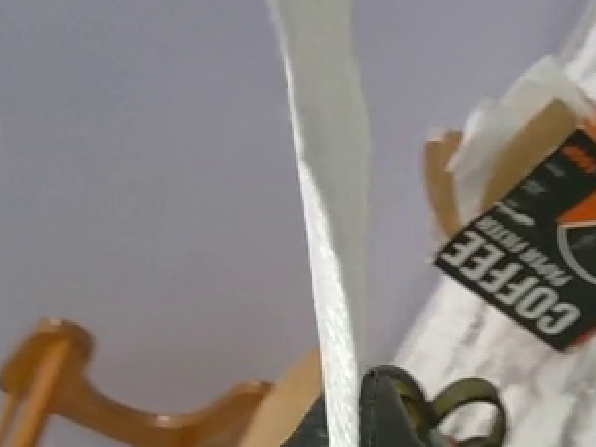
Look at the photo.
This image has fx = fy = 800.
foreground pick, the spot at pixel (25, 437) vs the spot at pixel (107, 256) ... spot at pixel (25, 437)
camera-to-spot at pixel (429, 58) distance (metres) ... 0.749
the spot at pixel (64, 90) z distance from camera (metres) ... 0.636
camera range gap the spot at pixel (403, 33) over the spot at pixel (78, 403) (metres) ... 0.146
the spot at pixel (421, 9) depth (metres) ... 0.741
